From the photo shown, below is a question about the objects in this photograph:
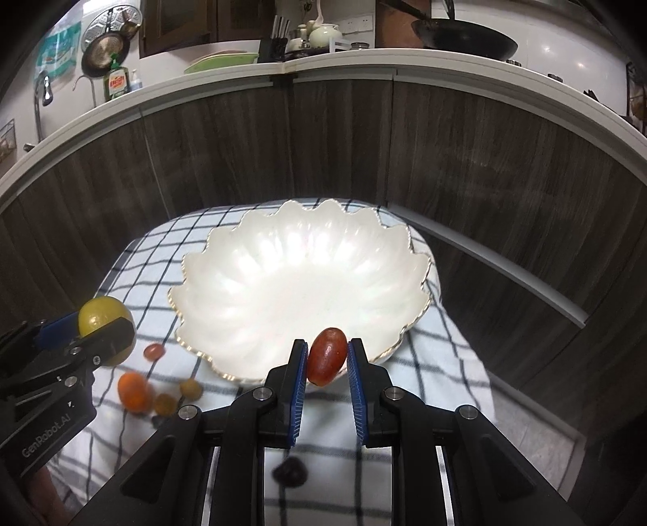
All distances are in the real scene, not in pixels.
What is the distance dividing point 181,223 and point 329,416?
0.480 m

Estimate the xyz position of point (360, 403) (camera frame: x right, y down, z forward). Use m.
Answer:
(0.011, 0.041, 0.074)

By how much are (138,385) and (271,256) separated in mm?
251

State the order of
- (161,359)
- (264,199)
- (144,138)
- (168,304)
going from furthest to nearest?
(264,199) → (144,138) → (168,304) → (161,359)

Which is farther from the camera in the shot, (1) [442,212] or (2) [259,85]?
(2) [259,85]

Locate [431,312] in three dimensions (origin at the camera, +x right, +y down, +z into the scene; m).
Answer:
(0.125, 0.040, 0.278)

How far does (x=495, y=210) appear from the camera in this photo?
0.401 m

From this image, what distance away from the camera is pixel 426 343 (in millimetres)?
245

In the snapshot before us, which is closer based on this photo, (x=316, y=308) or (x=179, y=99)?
(x=316, y=308)

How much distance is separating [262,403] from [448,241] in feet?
1.821

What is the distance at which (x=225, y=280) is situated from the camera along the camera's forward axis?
31.2cm

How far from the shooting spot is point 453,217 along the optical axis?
0.487 meters

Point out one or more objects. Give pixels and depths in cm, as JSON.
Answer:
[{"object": "small red oval fruit", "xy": [326, 356], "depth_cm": 11.0}, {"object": "white scalloped bowl", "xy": [299, 279], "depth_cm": 33.0}]

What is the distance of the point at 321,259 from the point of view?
0.354 meters

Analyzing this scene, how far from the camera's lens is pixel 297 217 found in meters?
0.364

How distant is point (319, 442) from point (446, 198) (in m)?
0.503

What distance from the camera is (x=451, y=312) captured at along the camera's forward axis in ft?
2.016

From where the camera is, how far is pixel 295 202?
36.1cm
